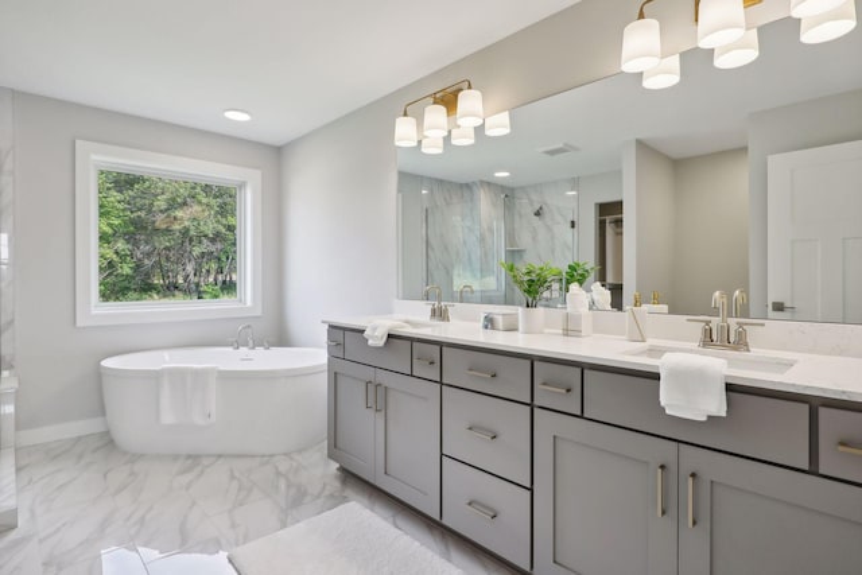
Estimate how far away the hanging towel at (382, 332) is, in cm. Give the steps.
Edge pixels: (368, 345), (402, 320)
Actual size ≈ 19.9 cm
Size in the image = sqrt((402 - 368)^2 + (345 - 320)^2) = 42 px
Focal length ≈ 470 px
Depth = focal length * actual size / size in the image = 470 * 19.9 / 42 = 222.7 cm
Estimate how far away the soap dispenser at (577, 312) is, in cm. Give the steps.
Edge pixels: (577, 283), (577, 335)
Actual size ≈ 22.5 cm
Size in the image = 335 - 283 = 52 px
Depth = focal length * actual size / size in the image = 470 * 22.5 / 52 = 203.4 cm
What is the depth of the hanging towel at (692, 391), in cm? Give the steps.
Edge pixels: (692, 353), (692, 420)
Actual size ≈ 17.4 cm
Size in the image = 420 - 353 = 67 px
Depth = focal length * actual size / size in the image = 470 * 17.4 / 67 = 122.1 cm
